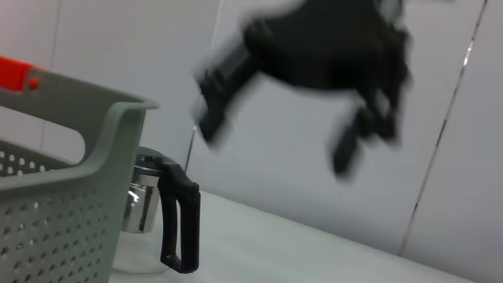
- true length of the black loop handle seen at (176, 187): 11 centimeters
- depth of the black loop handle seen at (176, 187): 54 centimeters
